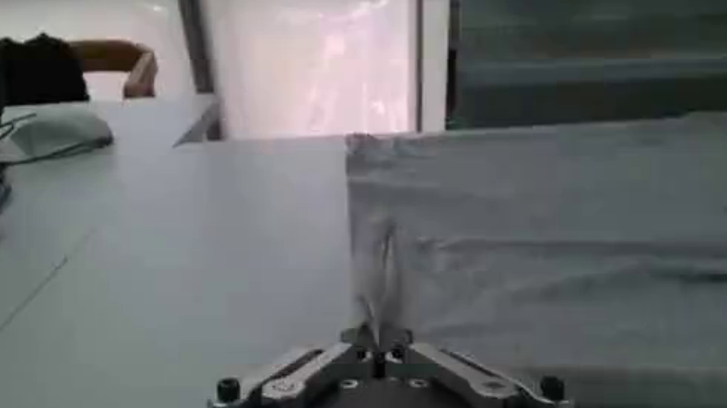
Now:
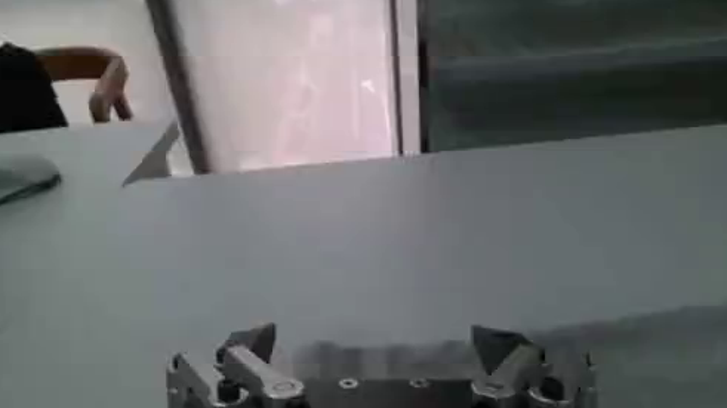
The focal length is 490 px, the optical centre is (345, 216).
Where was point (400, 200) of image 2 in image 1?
[443, 164]
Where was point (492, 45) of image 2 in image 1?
[516, 52]
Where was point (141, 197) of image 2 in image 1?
[193, 156]
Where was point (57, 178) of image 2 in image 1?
[110, 137]
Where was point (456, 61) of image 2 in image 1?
[481, 64]
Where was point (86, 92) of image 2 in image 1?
[117, 82]
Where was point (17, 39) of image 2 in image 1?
[50, 30]
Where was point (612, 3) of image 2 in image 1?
[632, 21]
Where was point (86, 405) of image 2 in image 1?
[164, 309]
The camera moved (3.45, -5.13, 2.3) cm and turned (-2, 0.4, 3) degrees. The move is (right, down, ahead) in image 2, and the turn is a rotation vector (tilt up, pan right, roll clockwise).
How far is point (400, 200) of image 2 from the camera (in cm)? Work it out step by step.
Match in image 1: (443, 164)
Lens distortion: small
Corrected for the turn = (443, 164) rotated by (2, -0.4, -3) degrees = (437, 142)
Disparity in y = 142 − 200 = -58 px
Pixels from centre = 142 − 216 = -74 px
Depth = (focal length × move down − pixels from centre × move ahead) / disparity = (490 × (-5.13) − (-74) × 2.3) / (-58) = (-2513.7 − (-170.2)) / (-58) = -2343.5 / (-58) = 40.4 cm
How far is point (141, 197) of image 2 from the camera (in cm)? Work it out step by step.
Match in image 1: (193, 156)
Lens distortion: small
Corrected for the turn = (193, 156) rotated by (2, -0.4, -3) degrees = (185, 147)
Disparity in y = 147 − 197 = -50 px
Pixels from centre = 147 − 216 = -69 px
Depth = (focal length × move down − pixels from centre × move ahead) / disparity = (490 × (-5.13) − (-69) × 2.3) / (-50) = (-2513.7 − (-158.7)) / (-50) = -2355 / (-50) = 47.1 cm
